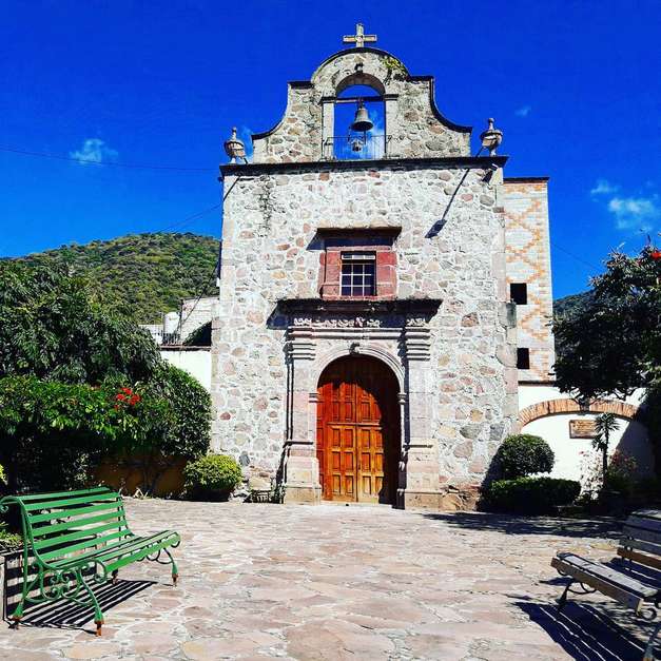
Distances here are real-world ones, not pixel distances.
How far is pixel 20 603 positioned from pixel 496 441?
9717 millimetres

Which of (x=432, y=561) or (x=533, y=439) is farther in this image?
(x=533, y=439)

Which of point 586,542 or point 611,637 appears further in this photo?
point 586,542

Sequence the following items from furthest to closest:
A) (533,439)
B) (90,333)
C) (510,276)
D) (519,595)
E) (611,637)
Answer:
(510,276)
(533,439)
(90,333)
(519,595)
(611,637)

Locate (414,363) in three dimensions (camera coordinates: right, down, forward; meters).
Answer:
(1.74, 0.67, 12.31)

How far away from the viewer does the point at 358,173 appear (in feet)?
43.6

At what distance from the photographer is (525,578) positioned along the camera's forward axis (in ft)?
19.6

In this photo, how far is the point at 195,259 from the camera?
141ft

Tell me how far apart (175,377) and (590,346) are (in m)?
7.85

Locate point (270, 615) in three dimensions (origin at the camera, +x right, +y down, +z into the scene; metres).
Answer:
(-0.46, 2.17, 4.55)

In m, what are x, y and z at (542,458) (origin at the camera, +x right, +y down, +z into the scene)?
(4.07, 2.45, 11.50)

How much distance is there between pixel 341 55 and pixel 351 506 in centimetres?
1000

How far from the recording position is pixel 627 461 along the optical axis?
40.7 feet

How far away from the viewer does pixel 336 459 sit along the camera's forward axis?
41.0 ft

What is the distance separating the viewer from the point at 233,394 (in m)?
12.8

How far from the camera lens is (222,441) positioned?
12688 mm

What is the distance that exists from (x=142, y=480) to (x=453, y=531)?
6.94m

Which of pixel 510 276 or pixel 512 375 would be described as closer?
pixel 512 375

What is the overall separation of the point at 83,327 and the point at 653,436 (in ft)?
37.7

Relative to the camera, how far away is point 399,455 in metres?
12.3

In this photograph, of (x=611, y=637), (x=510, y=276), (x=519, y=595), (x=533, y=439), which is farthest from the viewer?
(x=510, y=276)

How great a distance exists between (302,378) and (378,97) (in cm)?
663

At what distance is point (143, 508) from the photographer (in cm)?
1070
